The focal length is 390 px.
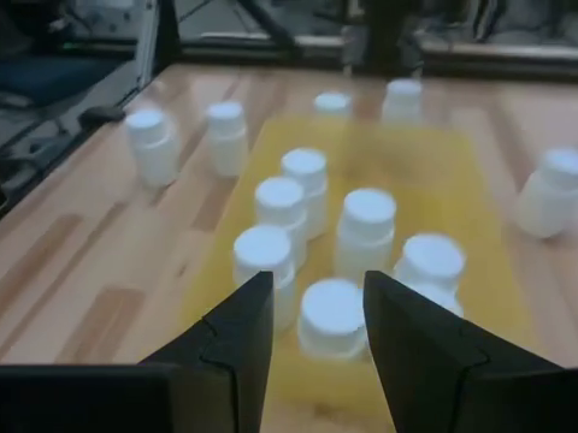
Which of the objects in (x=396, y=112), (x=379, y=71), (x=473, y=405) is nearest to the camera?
(x=473, y=405)

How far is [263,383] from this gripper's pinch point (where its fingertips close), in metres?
0.032

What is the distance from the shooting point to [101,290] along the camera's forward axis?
304 mm

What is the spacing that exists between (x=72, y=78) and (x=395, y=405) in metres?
1.764

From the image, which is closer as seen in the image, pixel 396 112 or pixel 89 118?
pixel 396 112

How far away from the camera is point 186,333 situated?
6.9 centimetres

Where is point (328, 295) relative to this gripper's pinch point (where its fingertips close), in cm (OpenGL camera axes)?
(1.2, -2.3, -10.4)

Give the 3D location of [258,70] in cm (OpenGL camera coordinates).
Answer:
(-5.1, 24.4, -65.3)

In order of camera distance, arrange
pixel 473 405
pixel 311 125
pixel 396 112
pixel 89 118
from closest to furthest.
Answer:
pixel 473 405 → pixel 311 125 → pixel 396 112 → pixel 89 118

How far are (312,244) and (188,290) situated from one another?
0.110m

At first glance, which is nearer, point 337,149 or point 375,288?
point 375,288

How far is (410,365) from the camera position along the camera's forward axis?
0.251ft

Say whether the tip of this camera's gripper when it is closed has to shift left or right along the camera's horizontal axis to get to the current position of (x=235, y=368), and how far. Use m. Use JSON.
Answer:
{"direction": "left", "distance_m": 0.017}

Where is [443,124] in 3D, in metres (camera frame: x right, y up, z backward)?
(0.199, 0.119, -0.509)

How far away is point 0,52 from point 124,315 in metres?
1.791

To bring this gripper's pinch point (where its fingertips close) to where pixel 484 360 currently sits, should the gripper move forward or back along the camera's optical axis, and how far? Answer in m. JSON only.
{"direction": "back", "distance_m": 0.049}

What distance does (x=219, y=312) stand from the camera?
0.078m

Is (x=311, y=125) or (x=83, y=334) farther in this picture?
(x=311, y=125)

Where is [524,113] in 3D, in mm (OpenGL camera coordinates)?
(318, 139, -532)

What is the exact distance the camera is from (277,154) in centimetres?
37.2

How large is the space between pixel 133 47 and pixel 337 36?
36.6 cm

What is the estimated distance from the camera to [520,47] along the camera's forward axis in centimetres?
68.6

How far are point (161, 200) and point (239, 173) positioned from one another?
84 mm

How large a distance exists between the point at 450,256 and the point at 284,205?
111 mm

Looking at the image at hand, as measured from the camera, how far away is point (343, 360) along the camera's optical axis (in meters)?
0.206

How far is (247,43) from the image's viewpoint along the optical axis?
690mm

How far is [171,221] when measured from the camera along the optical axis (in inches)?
14.35
